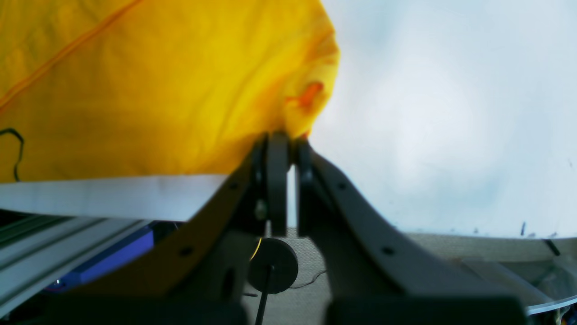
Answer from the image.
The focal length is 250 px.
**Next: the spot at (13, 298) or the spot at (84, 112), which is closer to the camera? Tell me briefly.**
Closer: the spot at (84, 112)

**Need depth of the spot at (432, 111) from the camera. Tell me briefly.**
0.155 meters, roughly.

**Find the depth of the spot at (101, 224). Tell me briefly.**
Around 0.318 meters.

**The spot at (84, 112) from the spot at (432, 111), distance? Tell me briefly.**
Best guess: 0.211 meters.

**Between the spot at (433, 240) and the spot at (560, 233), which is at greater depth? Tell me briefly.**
I'd go with the spot at (433, 240).

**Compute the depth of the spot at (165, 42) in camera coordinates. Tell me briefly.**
The camera is 0.141 meters from the spot at (165, 42).

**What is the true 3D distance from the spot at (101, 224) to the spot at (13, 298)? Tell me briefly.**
roughly 0.110 meters

